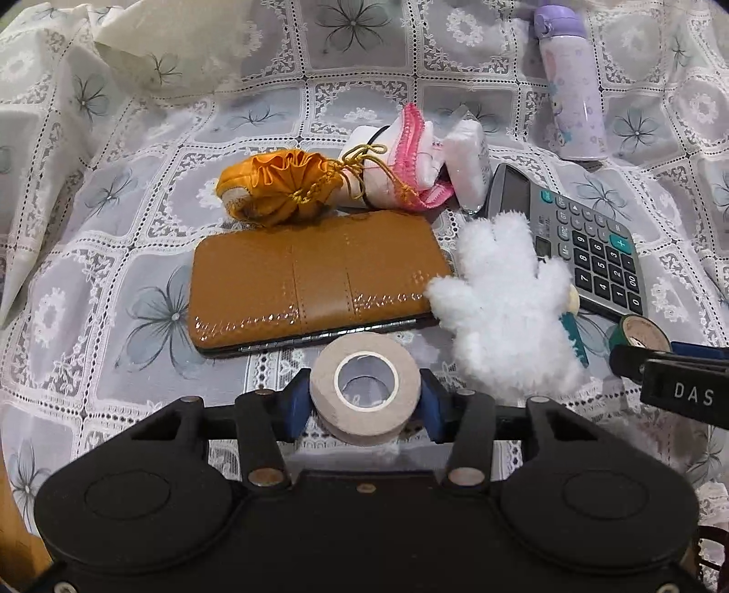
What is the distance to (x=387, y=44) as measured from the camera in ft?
0.925

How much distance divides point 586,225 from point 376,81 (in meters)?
0.267

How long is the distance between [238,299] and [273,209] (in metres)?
0.057

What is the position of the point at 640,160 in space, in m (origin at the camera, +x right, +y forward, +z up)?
(0.353, 0.307, 0.178)

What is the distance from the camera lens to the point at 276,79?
32.6 cm

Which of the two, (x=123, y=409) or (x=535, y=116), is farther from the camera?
(x=535, y=116)

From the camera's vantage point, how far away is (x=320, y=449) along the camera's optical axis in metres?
0.145

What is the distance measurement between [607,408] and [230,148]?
14.59 inches

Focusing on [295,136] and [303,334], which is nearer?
[303,334]

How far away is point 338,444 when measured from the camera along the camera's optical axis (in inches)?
5.76

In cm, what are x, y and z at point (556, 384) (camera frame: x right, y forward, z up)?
(8.2, 13.0, -3.8)

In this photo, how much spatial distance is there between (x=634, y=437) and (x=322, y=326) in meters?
0.192

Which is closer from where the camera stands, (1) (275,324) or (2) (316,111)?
(1) (275,324)

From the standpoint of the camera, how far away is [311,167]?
0.171 meters

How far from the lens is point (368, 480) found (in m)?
0.060

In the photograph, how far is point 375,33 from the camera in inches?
10.71

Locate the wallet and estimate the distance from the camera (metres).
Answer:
[315, 283], 0.181 metres

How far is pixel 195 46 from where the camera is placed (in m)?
0.270
